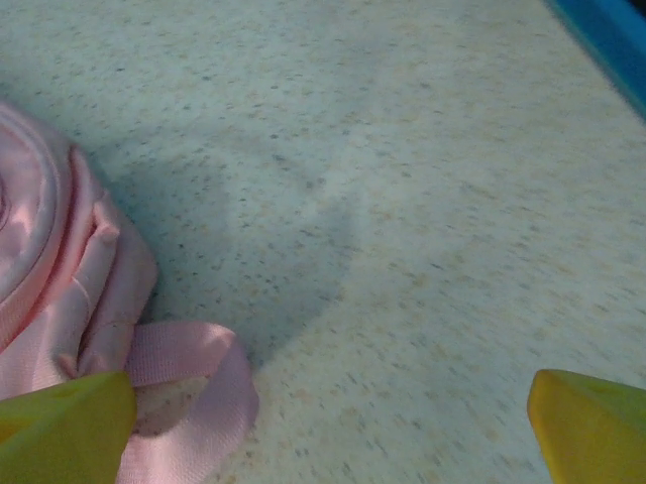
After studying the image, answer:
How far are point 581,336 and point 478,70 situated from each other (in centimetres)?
17.6

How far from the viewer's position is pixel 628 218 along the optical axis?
20.2 centimetres

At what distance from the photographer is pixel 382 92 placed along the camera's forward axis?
9.68 inches

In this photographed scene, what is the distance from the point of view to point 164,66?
0.26m

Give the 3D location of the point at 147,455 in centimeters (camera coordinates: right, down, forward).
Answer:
(-6.5, 7.8, 14.5)

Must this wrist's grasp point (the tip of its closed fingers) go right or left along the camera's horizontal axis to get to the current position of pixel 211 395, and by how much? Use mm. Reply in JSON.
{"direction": "left", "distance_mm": 46}

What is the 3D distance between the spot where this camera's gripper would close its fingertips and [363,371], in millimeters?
78

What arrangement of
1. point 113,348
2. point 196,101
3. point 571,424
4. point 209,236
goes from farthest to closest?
point 196,101 > point 209,236 > point 113,348 > point 571,424

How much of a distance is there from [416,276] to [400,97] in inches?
4.76

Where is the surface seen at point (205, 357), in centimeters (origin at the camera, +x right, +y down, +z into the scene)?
(-5.1, 4.7, 16.7)

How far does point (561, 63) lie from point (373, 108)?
0.13 m

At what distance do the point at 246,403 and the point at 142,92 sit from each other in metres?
0.20

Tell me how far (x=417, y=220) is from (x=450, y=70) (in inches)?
4.72

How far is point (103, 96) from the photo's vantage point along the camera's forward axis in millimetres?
246

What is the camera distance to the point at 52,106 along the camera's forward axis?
0.793 ft

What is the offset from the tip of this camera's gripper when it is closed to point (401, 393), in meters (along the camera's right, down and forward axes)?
(0.030, 0.027, 0.070)

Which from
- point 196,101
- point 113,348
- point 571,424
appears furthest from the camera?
point 196,101

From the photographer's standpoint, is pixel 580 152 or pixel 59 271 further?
pixel 580 152

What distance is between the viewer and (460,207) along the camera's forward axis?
20.6 cm

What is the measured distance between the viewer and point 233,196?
0.688 ft

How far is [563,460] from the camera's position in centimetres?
8.2

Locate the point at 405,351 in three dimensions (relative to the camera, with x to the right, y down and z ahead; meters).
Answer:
(0.035, 0.046, 0.171)

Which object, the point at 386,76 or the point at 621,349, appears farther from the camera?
the point at 386,76

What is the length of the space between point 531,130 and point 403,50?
3.93 inches

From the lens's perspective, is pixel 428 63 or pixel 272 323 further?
pixel 428 63

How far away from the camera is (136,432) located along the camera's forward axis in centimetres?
15.6

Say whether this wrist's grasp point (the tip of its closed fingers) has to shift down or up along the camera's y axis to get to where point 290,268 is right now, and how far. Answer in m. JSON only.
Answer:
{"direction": "up", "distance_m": 0.024}
